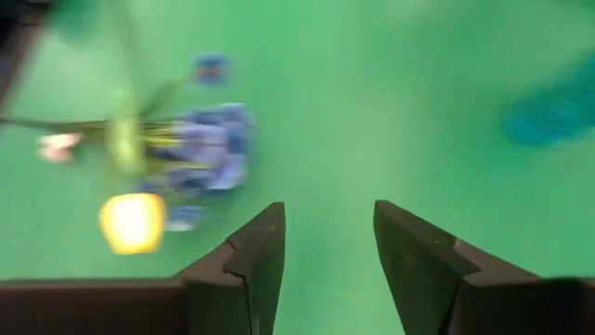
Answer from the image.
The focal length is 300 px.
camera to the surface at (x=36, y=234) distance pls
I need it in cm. 29.0 centimeters
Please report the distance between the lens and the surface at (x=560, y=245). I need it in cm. 26.7 centimeters
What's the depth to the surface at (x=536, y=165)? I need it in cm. 28.4 centimeters
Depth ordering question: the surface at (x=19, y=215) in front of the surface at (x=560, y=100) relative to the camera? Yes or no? No
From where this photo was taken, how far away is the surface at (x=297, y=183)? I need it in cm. 28.9 centimeters
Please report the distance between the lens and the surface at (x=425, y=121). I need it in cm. 29.8 centimeters
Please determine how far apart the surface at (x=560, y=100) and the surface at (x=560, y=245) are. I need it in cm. 12.7 centimeters
